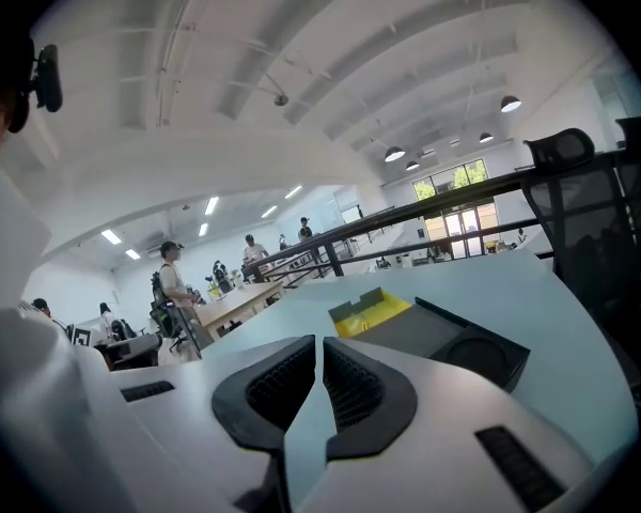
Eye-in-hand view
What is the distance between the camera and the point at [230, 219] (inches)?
211.0 in.
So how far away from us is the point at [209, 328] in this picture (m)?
1.019 m.
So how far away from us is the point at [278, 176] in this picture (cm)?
272.0 cm.
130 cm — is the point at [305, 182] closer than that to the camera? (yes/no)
No.
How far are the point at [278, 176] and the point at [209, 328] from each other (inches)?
103.2 in.
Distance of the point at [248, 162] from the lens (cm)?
231.2 cm.
